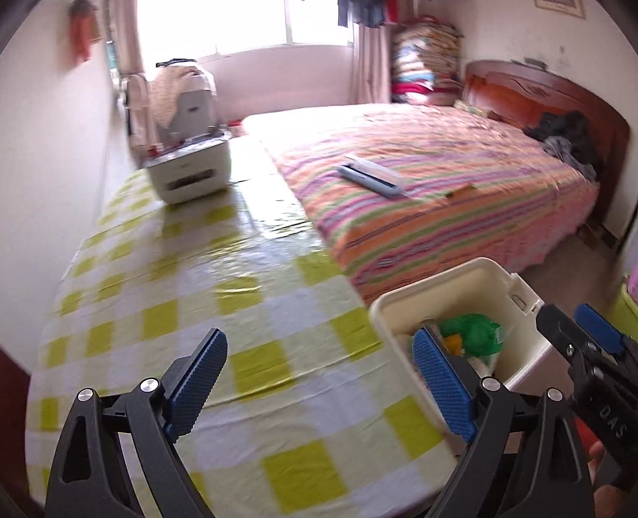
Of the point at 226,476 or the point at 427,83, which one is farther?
the point at 427,83

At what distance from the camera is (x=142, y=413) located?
5.4cm

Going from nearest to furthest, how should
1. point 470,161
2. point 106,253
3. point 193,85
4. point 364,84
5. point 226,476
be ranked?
1. point 226,476
2. point 106,253
3. point 470,161
4. point 193,85
5. point 364,84

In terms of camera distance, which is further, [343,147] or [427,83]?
[427,83]

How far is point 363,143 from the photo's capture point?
73.4cm

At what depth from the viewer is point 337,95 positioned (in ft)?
8.252

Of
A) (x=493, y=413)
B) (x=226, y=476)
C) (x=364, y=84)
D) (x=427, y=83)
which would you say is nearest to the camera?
(x=493, y=413)

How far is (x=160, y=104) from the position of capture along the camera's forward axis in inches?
57.31

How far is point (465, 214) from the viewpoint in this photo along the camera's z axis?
46.1 centimetres

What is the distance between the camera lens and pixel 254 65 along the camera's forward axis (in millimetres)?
2045

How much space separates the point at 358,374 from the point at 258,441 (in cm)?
11.2

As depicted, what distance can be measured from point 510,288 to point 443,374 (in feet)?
1.003

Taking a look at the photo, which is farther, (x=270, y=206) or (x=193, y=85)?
(x=193, y=85)

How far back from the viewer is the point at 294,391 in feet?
0.697

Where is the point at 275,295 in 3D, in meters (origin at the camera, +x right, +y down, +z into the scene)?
(-0.052, 0.044, 0.305)

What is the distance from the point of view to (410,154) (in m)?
0.643

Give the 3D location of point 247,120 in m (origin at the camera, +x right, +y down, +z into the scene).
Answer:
(-0.427, -0.830, 1.334)

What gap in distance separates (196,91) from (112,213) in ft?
5.386

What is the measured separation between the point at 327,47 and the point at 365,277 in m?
2.900

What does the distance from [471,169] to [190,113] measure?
207.4cm

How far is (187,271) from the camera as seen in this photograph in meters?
0.349

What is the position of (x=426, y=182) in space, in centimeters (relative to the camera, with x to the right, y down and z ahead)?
(23.6, -17.0, 51.0)

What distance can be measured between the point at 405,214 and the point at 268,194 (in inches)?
10.92
